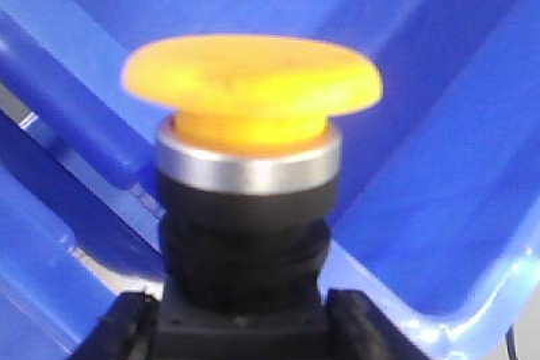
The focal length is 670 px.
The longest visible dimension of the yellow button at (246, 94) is 3.9 centimeters.
